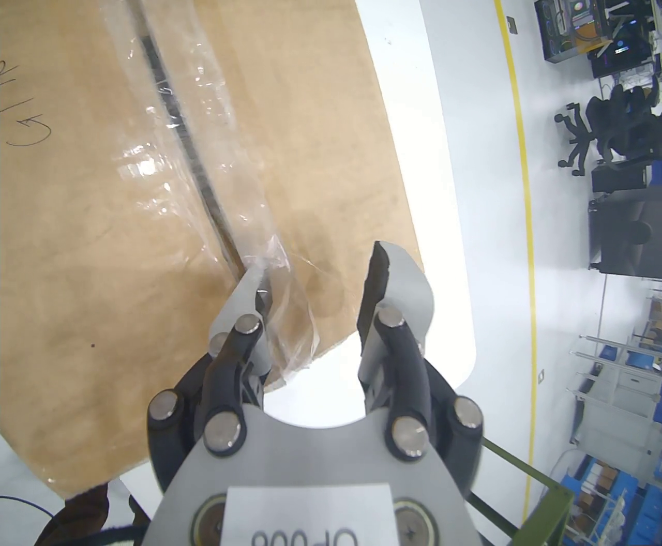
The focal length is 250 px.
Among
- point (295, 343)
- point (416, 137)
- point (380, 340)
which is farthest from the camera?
point (416, 137)

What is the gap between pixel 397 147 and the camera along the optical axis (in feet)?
1.210

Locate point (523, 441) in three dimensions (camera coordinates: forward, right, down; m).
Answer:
(2.241, 2.014, 1.759)

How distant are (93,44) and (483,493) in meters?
3.261

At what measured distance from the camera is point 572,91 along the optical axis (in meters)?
2.090

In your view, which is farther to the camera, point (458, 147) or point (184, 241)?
point (458, 147)

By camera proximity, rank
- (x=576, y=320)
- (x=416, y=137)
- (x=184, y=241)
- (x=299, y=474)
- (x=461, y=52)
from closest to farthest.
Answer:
1. (x=299, y=474)
2. (x=184, y=241)
3. (x=416, y=137)
4. (x=461, y=52)
5. (x=576, y=320)

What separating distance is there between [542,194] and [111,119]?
264.7cm

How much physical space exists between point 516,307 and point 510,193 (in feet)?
2.874

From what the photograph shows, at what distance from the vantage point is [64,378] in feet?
0.309

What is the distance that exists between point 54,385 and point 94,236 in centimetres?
6.3

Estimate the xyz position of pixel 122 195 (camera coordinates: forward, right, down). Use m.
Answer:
(0.099, -0.081, -0.028)

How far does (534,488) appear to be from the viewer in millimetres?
2691

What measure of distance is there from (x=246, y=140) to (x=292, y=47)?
0.058 m

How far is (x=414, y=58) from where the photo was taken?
369mm

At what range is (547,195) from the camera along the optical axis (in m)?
1.937

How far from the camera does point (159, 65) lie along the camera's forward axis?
99mm

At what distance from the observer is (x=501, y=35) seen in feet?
4.880

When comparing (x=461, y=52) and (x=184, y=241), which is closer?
(x=184, y=241)

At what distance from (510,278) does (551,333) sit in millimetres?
1111

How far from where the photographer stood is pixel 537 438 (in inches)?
95.28

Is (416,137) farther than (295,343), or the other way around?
(416,137)

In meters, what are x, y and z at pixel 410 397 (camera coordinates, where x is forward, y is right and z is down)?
(0.063, 0.024, 0.035)
